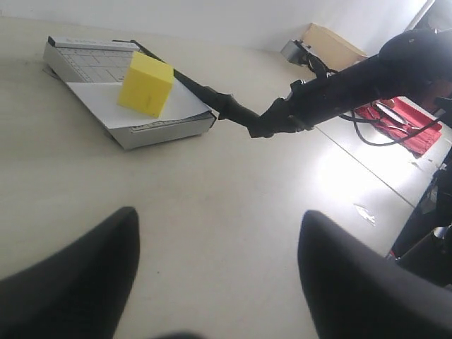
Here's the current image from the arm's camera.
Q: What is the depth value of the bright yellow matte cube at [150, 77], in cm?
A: 45.2 cm.
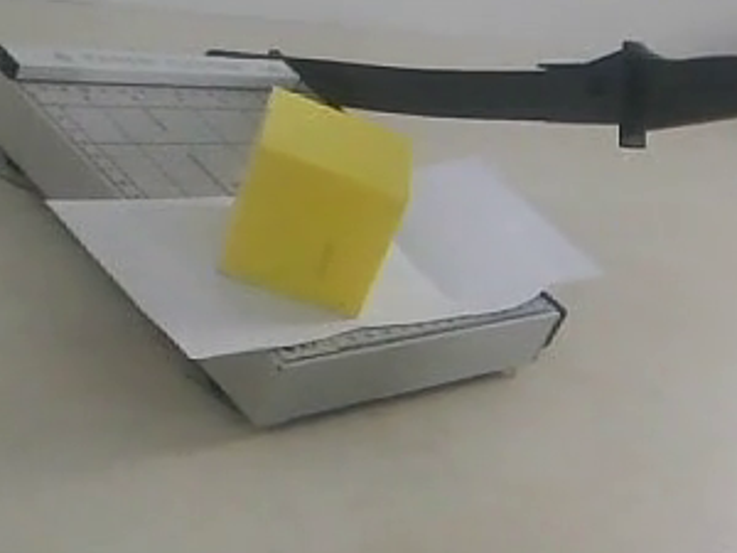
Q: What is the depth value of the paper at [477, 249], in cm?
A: 58.0 cm.
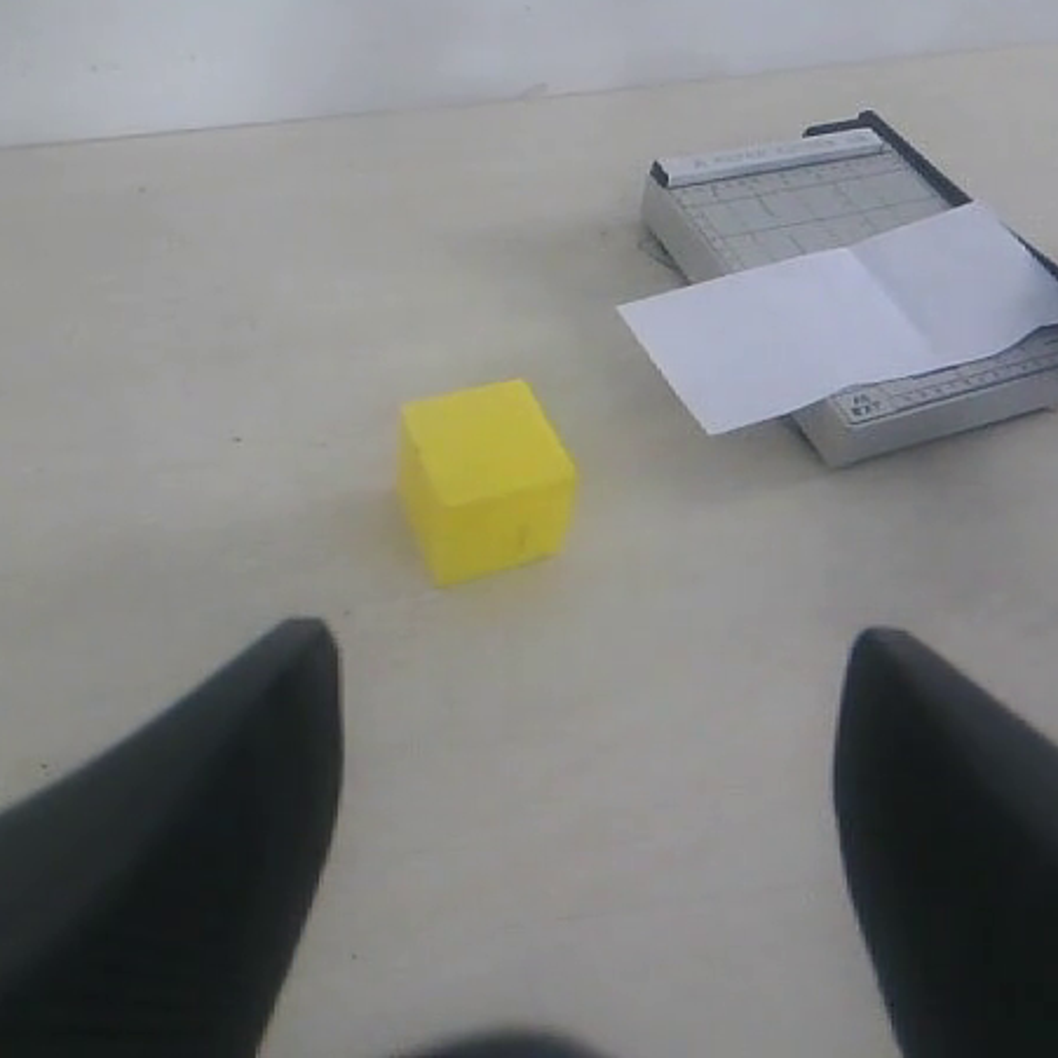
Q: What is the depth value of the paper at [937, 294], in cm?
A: 64.9 cm.
